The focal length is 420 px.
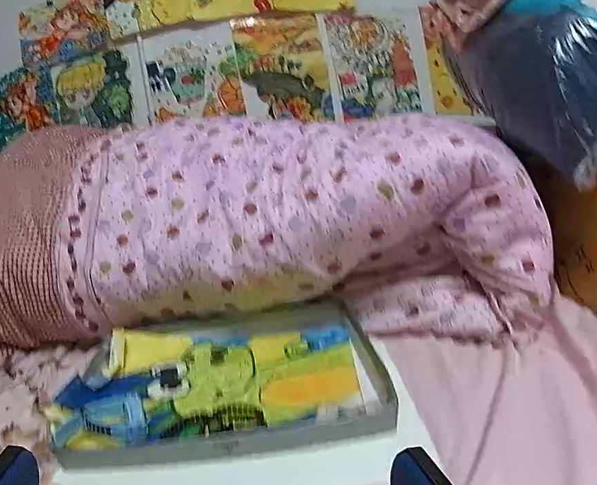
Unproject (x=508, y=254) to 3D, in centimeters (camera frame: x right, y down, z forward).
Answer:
(27.1, 0.3, 49.5)

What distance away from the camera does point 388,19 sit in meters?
1.196

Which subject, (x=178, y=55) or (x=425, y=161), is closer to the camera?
(x=425, y=161)

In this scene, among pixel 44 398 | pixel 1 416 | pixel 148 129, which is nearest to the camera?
pixel 1 416

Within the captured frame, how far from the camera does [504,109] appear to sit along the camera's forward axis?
565 millimetres

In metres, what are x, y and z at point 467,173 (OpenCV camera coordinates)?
(0.209, -0.091, 0.487)

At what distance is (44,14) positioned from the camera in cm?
105.6

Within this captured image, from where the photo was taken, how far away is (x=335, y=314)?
0.591m

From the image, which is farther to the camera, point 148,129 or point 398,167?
point 148,129

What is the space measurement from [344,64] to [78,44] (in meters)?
0.811

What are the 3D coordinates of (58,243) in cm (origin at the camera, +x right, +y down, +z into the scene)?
(-35.2, -1.1, 55.7)

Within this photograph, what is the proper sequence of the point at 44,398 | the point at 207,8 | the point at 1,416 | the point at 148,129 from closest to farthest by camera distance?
the point at 1,416 < the point at 44,398 < the point at 148,129 < the point at 207,8

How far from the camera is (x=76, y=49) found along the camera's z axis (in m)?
1.098

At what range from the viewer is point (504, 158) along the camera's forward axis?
0.498 metres

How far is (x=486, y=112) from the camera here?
0.701 metres

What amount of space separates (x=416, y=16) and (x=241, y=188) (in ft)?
3.447

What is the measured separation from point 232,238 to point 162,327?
0.176 meters

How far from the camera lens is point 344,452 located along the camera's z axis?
0.355 meters

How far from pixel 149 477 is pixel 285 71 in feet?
3.762

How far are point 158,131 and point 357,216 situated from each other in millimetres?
408

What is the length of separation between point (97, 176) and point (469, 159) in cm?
53.7

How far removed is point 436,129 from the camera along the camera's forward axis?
1.743ft

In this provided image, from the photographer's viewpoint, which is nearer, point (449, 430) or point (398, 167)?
point (449, 430)
